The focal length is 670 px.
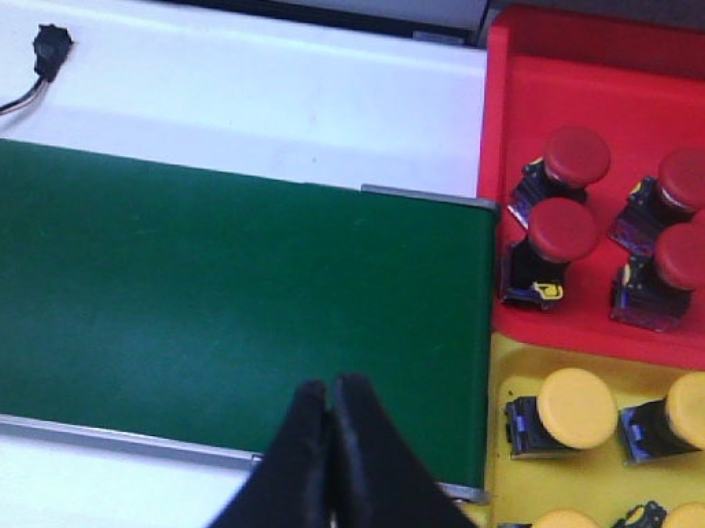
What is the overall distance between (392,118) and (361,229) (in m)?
0.146

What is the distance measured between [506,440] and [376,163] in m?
0.199

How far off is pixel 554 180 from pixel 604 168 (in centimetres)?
2.7

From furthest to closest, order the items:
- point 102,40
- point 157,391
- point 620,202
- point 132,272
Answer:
1. point 102,40
2. point 620,202
3. point 132,272
4. point 157,391

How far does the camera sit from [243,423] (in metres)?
0.324

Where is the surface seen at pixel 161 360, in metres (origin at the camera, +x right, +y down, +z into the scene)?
(-0.095, 0.047, 0.332)

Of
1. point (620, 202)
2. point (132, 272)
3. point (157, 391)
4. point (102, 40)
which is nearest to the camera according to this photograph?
point (157, 391)

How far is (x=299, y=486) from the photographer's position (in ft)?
0.262

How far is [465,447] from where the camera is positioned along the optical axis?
32.5 centimetres

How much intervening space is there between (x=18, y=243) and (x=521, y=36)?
0.366 meters

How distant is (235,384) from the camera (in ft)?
1.085

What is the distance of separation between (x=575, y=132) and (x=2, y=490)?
0.377 m

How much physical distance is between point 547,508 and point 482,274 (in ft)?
0.443

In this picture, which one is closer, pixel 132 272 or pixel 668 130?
pixel 132 272

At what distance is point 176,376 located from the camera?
330 millimetres

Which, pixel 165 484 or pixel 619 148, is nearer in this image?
pixel 165 484

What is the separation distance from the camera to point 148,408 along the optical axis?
32.3cm

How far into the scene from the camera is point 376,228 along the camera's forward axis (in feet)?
1.209

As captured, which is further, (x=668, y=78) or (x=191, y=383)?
(x=668, y=78)

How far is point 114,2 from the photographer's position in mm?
510

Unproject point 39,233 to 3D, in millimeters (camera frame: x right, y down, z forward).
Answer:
(-166, -16, 354)

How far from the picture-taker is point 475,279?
360 millimetres

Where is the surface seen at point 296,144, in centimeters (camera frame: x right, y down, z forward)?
(-3.9, -8.4, 46.9)
